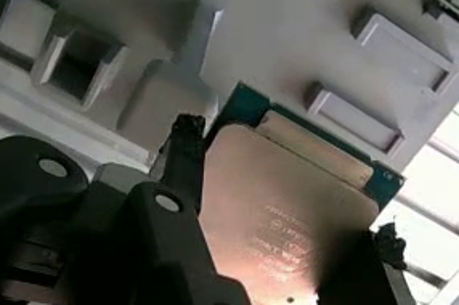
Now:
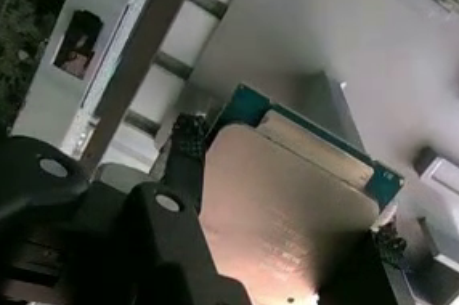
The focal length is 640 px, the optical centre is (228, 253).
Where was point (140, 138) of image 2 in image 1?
[14, 74]
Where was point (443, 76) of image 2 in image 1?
[324, 2]
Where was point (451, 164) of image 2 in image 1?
[339, 99]
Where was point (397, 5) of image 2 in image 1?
out of view
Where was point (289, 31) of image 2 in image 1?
out of view
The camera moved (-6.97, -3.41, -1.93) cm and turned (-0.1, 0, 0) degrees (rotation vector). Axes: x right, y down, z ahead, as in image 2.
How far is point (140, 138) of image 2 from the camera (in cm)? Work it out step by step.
In image 1: (14, 74)
Lens distortion: small
With the camera's turn undone = (14, 74) rotated by (0.1, 0, 0) degrees = (14, 73)
Disparity in x = 14 - 140 = -126 px
Pixels from centre = 14 - 228 = -214 px
Depth = (focal length · move right - pixels from centre · move ahead) / disparity = (640 · (-6.97) - (-214) · (-1.93)) / (-126) = (-4460.8 - 413.02) / (-126) = -4873.82 / (-126) = 38.7 cm
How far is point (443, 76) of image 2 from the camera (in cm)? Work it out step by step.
In image 1: (324, 2)
Lens distortion: small
With the camera's turn undone = (324, 2) rotated by (0.1, 0, 0) degrees = (324, 1)
Disparity in x = 324 - 443 = -119 px
Pixels from centre = 324 - 228 = 96 px
Depth = (focal length · move right - pixels from centre · move ahead) / disparity = (640 · (-6.97) - 96 · (-1.93)) / (-119) = (-4460.8 - (-185.28)) / (-119) = -4275.52 / (-119) = 35.9 cm
